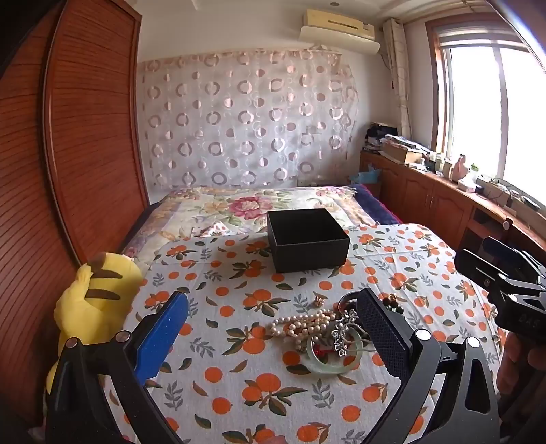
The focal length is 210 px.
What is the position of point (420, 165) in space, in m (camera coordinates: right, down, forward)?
(1.292, -0.584, 1.432)

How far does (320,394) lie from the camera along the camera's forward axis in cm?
17.1

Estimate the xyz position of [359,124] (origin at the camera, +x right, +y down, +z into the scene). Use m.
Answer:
(0.960, -1.204, 1.974)

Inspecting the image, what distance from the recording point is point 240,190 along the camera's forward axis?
1.48 metres

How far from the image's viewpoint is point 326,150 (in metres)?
2.08

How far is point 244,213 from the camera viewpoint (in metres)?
1.18

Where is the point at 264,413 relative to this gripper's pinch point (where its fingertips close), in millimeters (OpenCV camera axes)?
(-8, 149, 25)

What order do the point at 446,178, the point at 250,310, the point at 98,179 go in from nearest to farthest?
the point at 250,310
the point at 98,179
the point at 446,178

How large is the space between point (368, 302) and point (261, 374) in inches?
6.83

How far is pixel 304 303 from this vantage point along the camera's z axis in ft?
0.96

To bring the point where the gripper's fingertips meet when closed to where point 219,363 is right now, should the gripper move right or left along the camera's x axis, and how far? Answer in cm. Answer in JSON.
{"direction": "left", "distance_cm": 6.2}

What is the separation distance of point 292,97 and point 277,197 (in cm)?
121.4

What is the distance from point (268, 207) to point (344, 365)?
1.09 metres

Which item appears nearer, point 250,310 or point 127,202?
point 250,310

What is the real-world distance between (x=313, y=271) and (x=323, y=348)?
148 millimetres

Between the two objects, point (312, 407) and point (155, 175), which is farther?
point (155, 175)

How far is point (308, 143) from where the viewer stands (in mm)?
2048

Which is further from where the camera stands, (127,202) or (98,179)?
(127,202)

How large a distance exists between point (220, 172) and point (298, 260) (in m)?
1.97

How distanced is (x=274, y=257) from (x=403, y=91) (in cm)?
231.3

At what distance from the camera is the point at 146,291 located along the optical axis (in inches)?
11.84

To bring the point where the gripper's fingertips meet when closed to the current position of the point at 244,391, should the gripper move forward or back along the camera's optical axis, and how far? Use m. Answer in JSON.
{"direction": "forward", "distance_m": 0.047}

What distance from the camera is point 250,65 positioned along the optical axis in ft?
5.15

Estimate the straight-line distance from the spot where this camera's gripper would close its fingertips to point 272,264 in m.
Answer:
0.24

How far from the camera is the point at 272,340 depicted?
0.783 ft

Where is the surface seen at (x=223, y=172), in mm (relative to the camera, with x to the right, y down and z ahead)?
(-517, -624, 2094)

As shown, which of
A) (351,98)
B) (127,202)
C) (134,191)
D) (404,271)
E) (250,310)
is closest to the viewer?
(250,310)
